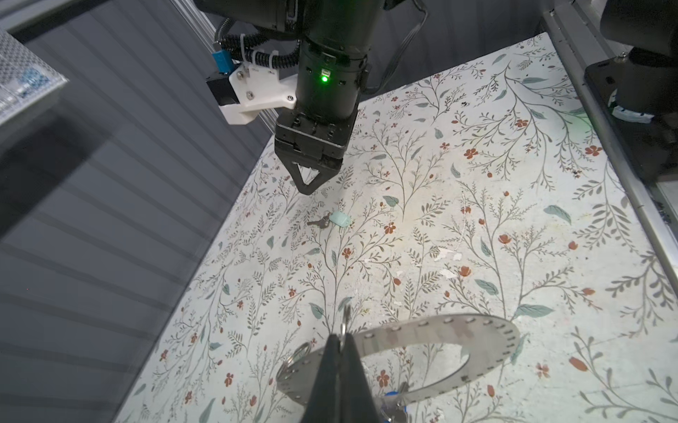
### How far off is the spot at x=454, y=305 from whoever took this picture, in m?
Around 0.263 meters.

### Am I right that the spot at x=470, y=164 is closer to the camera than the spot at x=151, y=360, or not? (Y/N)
Y.

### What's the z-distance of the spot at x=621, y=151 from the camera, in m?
Around 0.266 meters.

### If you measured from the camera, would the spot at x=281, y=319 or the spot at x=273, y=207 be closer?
The spot at x=281, y=319.

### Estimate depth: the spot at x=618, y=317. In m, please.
Around 0.199 meters.

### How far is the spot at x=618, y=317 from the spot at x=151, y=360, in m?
Around 0.669 meters.

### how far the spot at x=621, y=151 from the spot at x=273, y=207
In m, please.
Around 0.547 meters.

